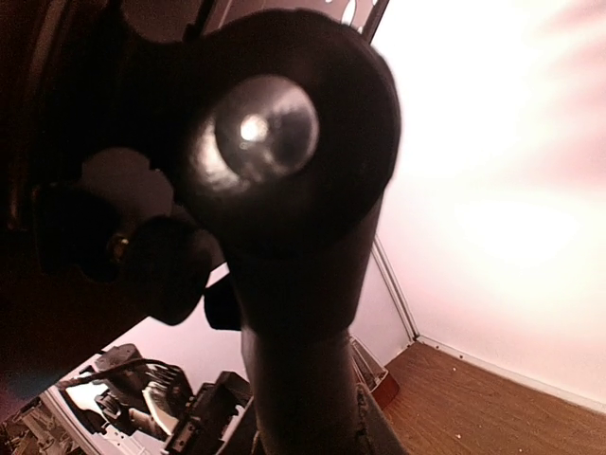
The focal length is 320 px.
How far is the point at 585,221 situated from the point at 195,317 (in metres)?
0.821

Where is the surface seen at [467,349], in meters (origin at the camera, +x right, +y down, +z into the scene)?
(0.423, 0.328, 0.736)

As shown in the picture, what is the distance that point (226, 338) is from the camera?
766mm

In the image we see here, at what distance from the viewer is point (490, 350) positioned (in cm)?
64.5

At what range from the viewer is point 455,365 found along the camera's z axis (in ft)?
2.335

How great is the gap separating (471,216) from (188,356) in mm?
725

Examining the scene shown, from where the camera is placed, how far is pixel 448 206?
0.602 m

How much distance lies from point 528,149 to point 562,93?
10.7 cm

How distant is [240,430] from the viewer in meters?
0.065

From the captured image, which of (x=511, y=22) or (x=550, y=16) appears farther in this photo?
(x=511, y=22)

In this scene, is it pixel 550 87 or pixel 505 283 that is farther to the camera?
pixel 505 283

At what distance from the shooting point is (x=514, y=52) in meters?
0.328

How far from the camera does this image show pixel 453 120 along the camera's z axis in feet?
1.618

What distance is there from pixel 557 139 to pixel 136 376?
1.973 ft

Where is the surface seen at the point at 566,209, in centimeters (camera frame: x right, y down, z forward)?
(37.9, -2.4, 36.4)

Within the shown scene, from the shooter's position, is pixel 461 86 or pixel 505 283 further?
pixel 505 283

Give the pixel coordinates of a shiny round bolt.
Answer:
(260,128)

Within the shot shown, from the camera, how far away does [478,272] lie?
59.8 centimetres
